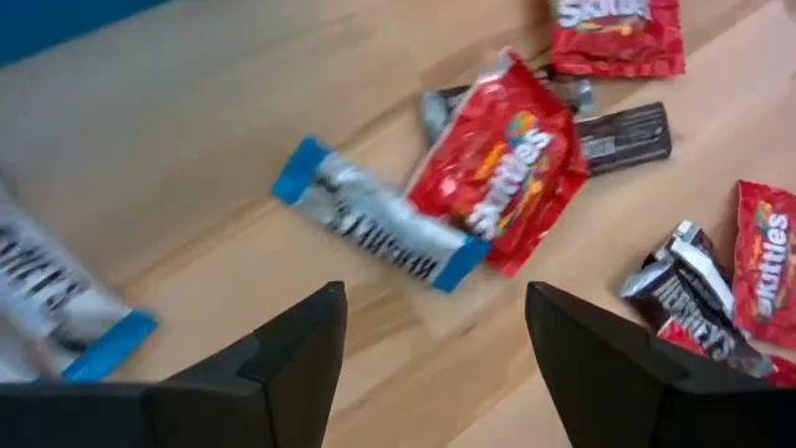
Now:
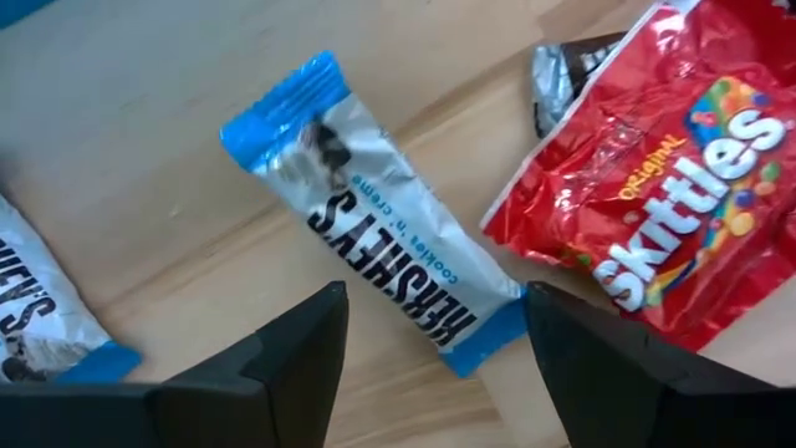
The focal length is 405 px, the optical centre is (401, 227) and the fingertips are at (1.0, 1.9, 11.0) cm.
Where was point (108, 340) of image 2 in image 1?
[129, 312]
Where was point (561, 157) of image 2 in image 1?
[444, 156]
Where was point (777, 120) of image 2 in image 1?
[547, 133]
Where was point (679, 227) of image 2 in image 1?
[509, 190]
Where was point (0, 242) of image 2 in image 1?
[29, 241]
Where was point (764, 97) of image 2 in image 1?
[540, 122]
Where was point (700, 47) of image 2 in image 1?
[508, 96]
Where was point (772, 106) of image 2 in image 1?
[544, 126]
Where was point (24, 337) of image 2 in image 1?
[64, 314]
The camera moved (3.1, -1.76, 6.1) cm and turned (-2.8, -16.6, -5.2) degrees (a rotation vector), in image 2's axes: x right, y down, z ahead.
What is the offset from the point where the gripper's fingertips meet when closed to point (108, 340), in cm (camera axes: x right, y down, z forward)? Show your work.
In image 1: (129, 312)
Lens distortion: small
Corrected for the turn = (129, 312) rotated by (2.8, 16.6, 5.2) degrees = (272, 265)
Parallax in x = 272 − 108 = 164 px
Pixels from centre = 272 − 401 = -129 px
Depth = (focal length × move right − pixels from centre × move ahead) / parallax = (405 × 3.1 − (-129) × 6.1) / 164 = (1255.5 − (-786.9)) / 164 = 2042.4 / 164 = 12.5 cm
Right of the camera ≈ -9.2 cm
Down from the camera ≈ 3.5 cm
From the fingertips = (right, down, depth) − fingertips = (-9.2, 3.5, 12.5) − (1.0, 1.9, 11.0) = (-10.2, 1.6, 1.5) cm
Is that point where the fingertips would close? no
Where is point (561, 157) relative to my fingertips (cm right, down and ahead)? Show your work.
In image 1: (444, 156)
Lens distortion: small, but the parallax is too slight for a reliable depth
Estimated depth ≈ 10.4 cm
Right of the camera = (x − centre x) × depth / focal length = (561 − 401) × 10.4 / 405 = 4.1 cm
Down from the camera = (y − centre y) × depth / focal length = (157 − 227) × 10.4 / 405 = -1.8 cm
From the fingertips = (right, down, depth) − fingertips = (4.1, -1.8, 10.4) − (1.0, 1.9, 11.0) = (3.1, -3.7, -0.6) cm
Is that point where the fingertips would close? no
